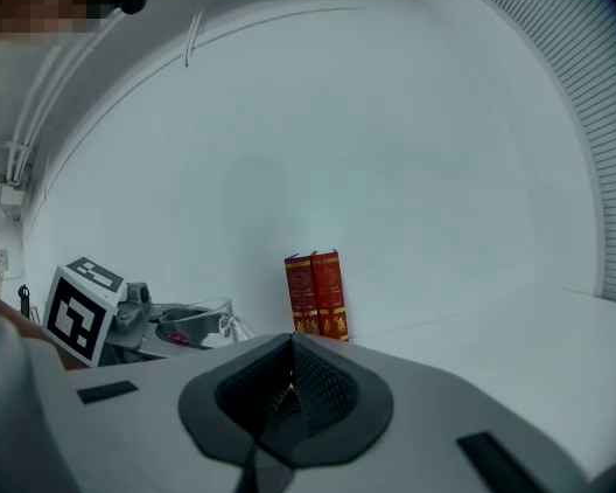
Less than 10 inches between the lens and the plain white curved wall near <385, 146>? No
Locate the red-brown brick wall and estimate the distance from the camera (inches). No red-brown brick wall in this image
